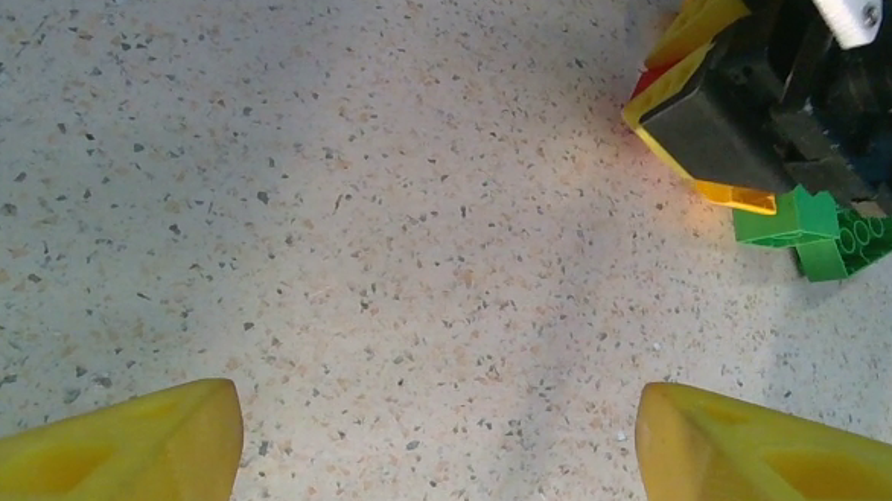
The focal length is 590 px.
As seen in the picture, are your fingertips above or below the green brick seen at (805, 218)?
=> Below.
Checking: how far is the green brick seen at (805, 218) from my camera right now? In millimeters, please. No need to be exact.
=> 265 mm.
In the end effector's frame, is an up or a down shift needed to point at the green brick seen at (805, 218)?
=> Down.
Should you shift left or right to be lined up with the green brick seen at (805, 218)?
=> Right.
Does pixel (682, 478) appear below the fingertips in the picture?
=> Yes.
